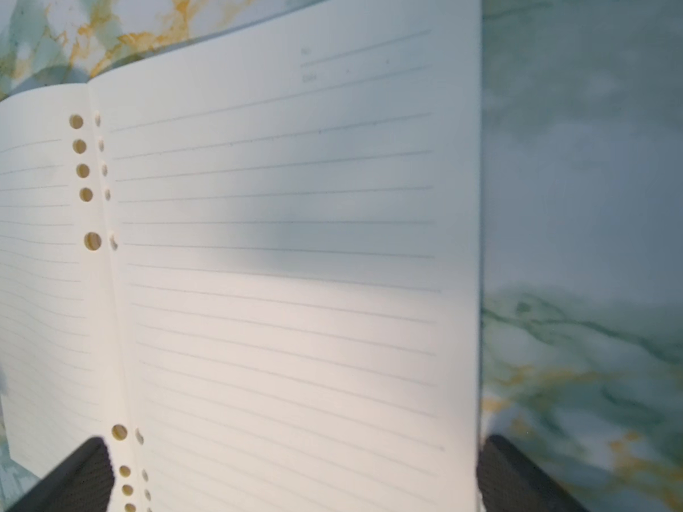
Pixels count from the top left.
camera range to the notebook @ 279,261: 12.1 cm
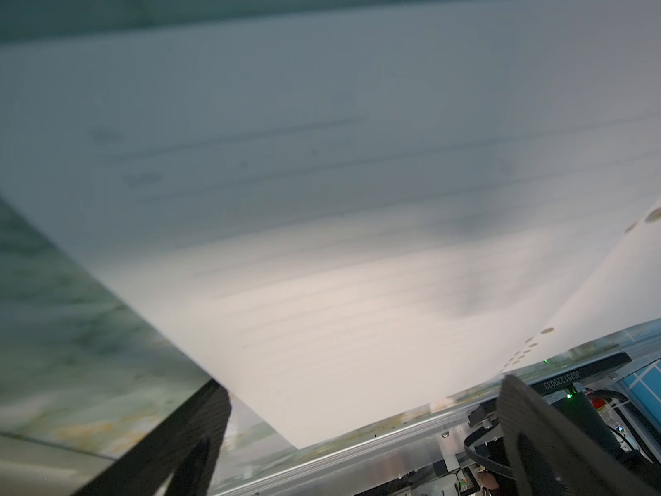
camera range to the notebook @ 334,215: 5.8 cm
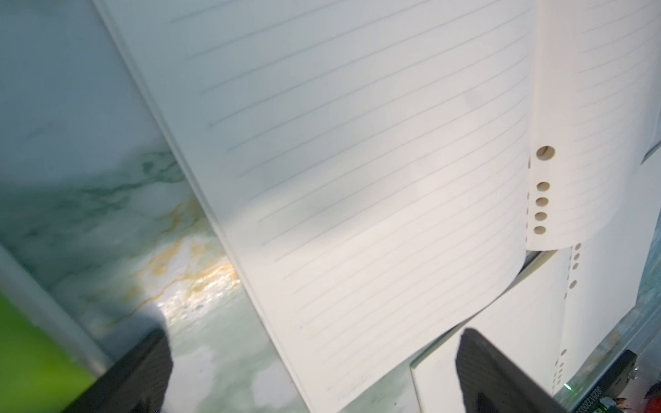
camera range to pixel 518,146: 15.3 cm
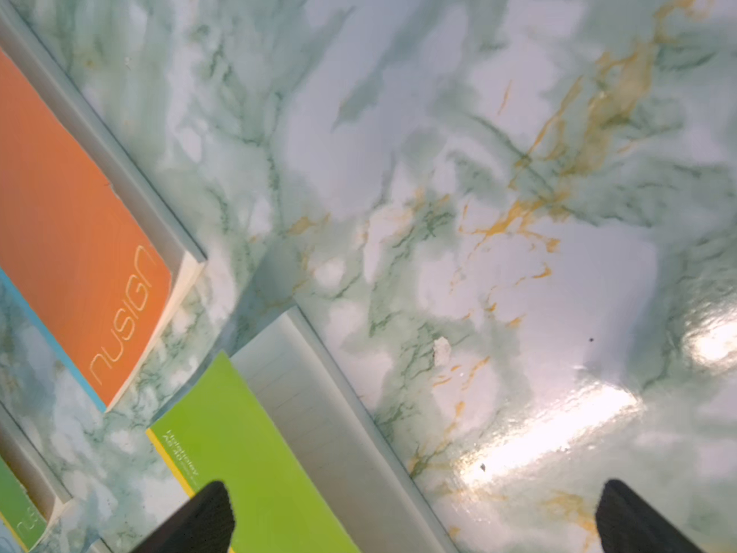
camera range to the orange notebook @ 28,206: 21.2 cm
